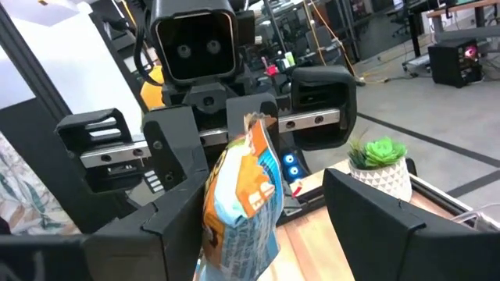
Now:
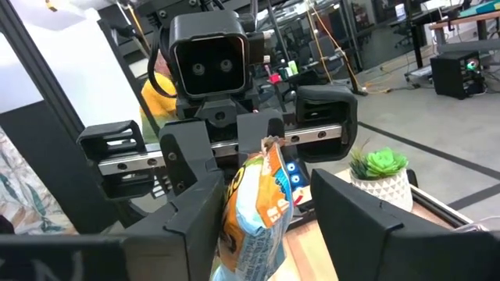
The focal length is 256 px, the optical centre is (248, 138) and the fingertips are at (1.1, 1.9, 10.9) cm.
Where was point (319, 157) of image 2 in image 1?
[316, 144]
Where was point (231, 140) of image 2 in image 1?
[222, 128]
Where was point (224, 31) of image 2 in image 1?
[209, 7]
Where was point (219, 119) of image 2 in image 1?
[207, 105]
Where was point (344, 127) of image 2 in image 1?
[342, 111]
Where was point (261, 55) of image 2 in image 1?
[252, 36]
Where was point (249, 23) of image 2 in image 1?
[238, 2]
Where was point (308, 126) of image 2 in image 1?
[305, 111]
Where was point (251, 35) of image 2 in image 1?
[241, 13]
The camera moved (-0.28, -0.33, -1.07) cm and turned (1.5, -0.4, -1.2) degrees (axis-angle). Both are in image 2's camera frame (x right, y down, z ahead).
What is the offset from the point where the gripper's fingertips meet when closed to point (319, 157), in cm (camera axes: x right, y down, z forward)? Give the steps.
In image 1: (316, 144)
Lens distortion: small
Without the rotation = (316, 144) rotated by (-1.5, 0.4, 1.2) degrees = (318, 152)
Disparity in y = 152 - 157 = -5 px, too small to triangulate
Estimated depth ≈ 19.4 cm
Right of the camera = (x - centre x) · depth / focal length = (319 - 248) · 19.4 / 256 = 5.4 cm
Down from the camera = (y - centre y) · depth / focal length = (157 - 138) · 19.4 / 256 = 1.4 cm
Offset = (right, down, depth) - fingertips = (5.4, 1.4, 19.4) - (1.1, 1.9, 10.9) = (4.3, -0.5, 8.5) cm
Between the fingers? no
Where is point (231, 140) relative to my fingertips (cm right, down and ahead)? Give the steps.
In image 1: (222, 128)
Lens distortion: small
Without the rotation = (222, 128) rotated by (-1.5, 0.4, 1.2) degrees = (224, 134)
Disparity in x = 224 - 231 = -7 px, too small to triangulate
Estimated depth ≈ 17.1 cm
Right of the camera = (x - centre x) · depth / focal length = (231 - 248) · 17.1 / 256 = -1.1 cm
Down from the camera = (y - centre y) · depth / focal length = (140 - 138) · 17.1 / 256 = 0.1 cm
Offset = (right, down, depth) - fingertips = (-1.1, 0.1, 17.1) - (1.1, 1.9, 10.9) = (-2.2, -1.8, 6.2) cm
Between the fingers? no
